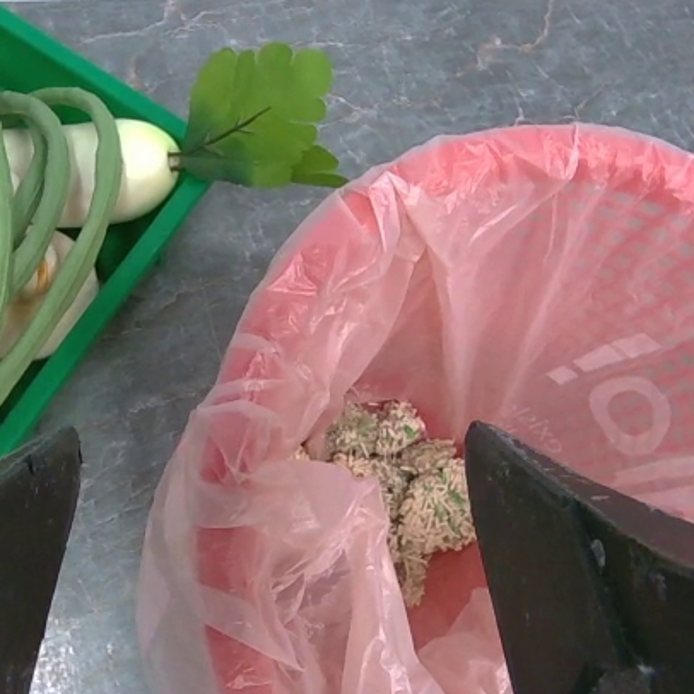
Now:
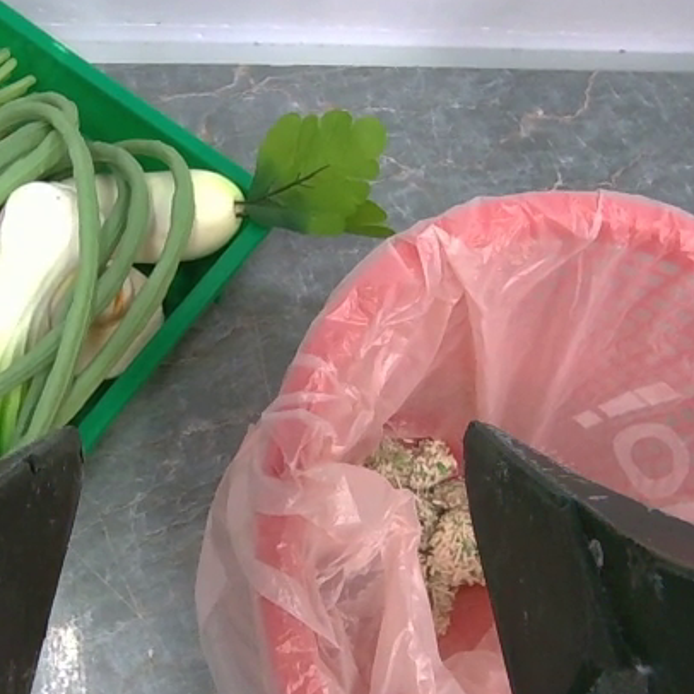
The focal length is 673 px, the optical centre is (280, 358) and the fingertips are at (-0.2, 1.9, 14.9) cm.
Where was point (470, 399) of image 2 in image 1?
[437, 360]
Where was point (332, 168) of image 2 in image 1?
[273, 110]
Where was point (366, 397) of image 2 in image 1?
[320, 376]
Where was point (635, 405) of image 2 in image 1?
[612, 359]
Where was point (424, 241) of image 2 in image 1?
[378, 192]
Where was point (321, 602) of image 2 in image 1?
[278, 618]
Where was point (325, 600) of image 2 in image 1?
[284, 612]
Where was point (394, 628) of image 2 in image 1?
[363, 635]
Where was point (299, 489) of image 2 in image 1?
[245, 496]
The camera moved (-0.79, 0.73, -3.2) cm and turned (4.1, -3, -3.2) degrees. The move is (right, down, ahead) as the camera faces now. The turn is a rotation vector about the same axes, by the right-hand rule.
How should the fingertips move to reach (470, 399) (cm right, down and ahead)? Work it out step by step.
Match in image 1: (437, 360)
Lens distortion: small
Corrected for the turn = (437, 360) rotated by (-4.1, 3, 3.2) degrees = (474, 419)
Shift in y = 419 - 399 = 20 px
Pixels from centre = 419 - 358 = 61 px
Depth = (focal length · move down - pixels from centre · move ahead) / shift = (673 · 0.73 - 61 · (-3.2)) / 20 = (491.29 - (-195.2)) / 20 = 686.49 / 20 = 34.3 cm
Right of the camera = (x - centre x) · depth / focal length = (470 - 280) · 34.3 / 673 = 9.7 cm
Down from the camera = (y - centre y) · depth / focal length = (399 - 358) · 34.3 / 673 = 2.1 cm
From the fingertips = (right, down, depth) - fingertips = (9.7, 2.1, 34.3) - (-0.2, 1.9, 14.9) = (9.9, 0.2, 19.4) cm
Is that point where the fingertips would close? no
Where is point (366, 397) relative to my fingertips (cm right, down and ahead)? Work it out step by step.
Match in image 1: (320, 376)
Lens distortion: small
Corrected for the turn = (320, 376) rotated by (-4.1, 3, 3.2) degrees = (353, 428)
Shift in y = 428 - 397 = 31 px
Pixels from centre = 428 - 358 = 70 px
Depth = (focal length · move down - pixels from centre · move ahead) / shift = (673 · 0.73 - 70 · (-3.2)) / 31 = (491.29 - (-224)) / 31 = 715.29 / 31 = 23.1 cm
Right of the camera = (x - centre x) · depth / focal length = (366 - 280) · 23.1 / 673 = 3.0 cm
Down from the camera = (y - centre y) · depth / focal length = (397 - 358) · 23.1 / 673 = 1.3 cm
From the fingertips = (right, down, depth) - fingertips = (3.0, 1.3, 23.1) - (-0.2, 1.9, 14.9) = (3.2, -0.6, 8.2) cm
Is that point where the fingertips would close? no
